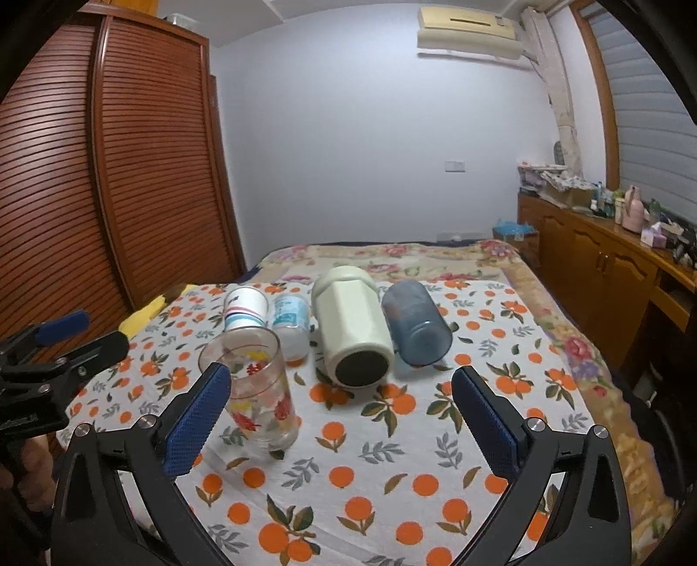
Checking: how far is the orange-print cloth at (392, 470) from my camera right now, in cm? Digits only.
18

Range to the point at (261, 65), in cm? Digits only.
166

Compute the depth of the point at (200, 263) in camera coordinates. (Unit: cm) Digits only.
112

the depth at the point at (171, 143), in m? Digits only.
0.86

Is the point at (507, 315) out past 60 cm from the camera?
No

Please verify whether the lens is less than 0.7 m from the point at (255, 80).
No

